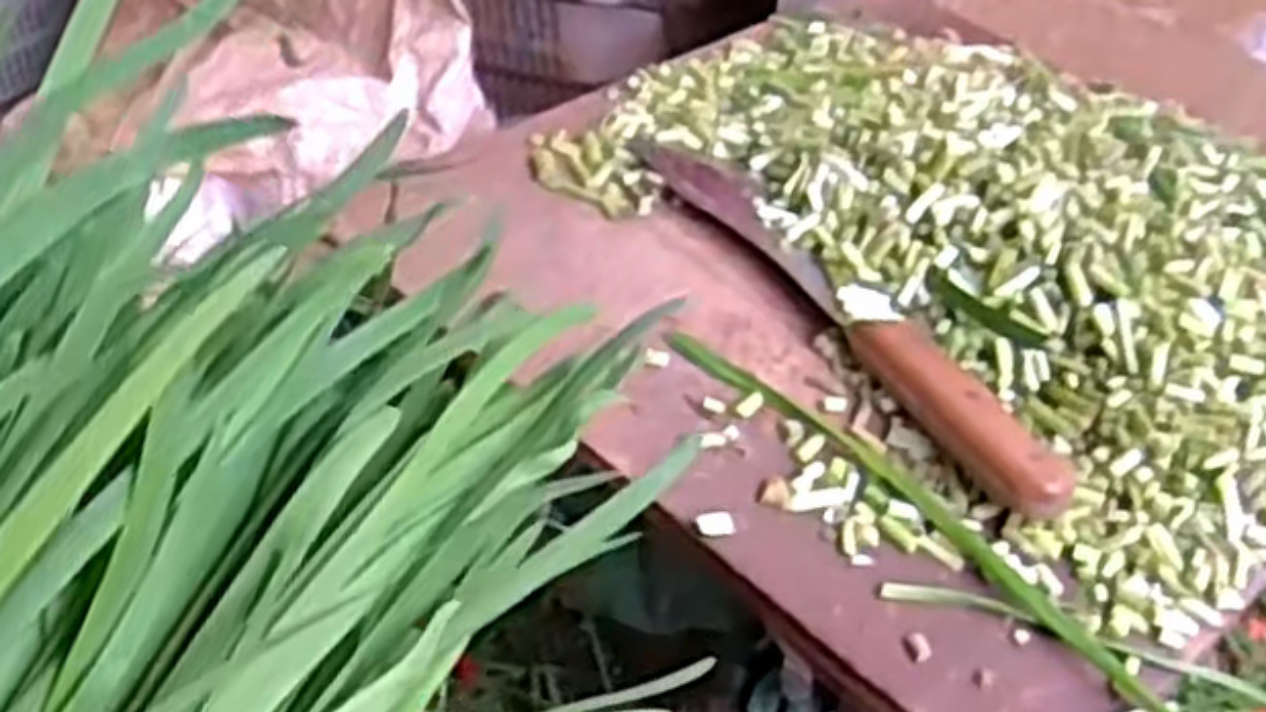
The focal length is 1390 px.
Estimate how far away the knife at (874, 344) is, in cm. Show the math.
Edges: (674, 149), (1062, 512)
Physical size across the line of sight: about 23.9 cm
Size in the image = sqrt((1062 - 674)^2 + (512 - 149)^2) = 531 px
Depth = focal length * physical size / size in the image = 1390 * 23.9 / 531 = 62.6 cm
